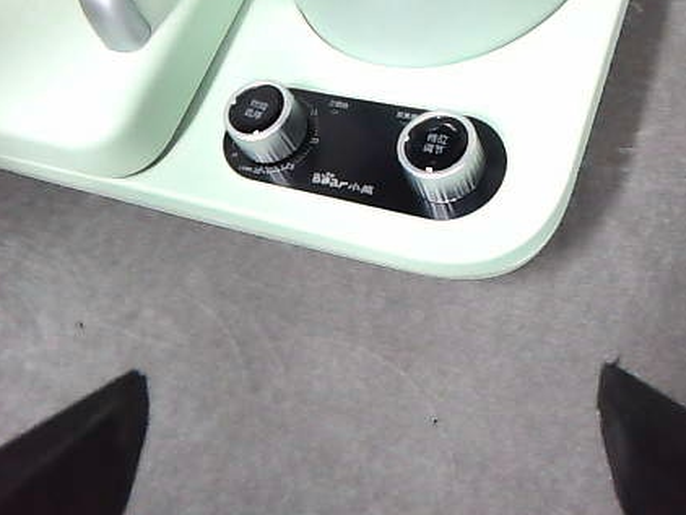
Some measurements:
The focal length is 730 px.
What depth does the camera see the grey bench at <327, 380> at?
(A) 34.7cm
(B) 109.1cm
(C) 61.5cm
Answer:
A
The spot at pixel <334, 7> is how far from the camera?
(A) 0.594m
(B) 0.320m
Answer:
B
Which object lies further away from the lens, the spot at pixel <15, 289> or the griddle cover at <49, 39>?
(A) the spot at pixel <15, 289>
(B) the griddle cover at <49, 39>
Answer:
A
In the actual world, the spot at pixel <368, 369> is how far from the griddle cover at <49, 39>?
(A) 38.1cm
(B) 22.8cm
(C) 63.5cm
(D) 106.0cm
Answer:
B
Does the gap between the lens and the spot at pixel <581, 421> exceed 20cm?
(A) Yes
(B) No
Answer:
A
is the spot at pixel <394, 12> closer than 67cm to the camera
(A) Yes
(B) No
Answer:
A
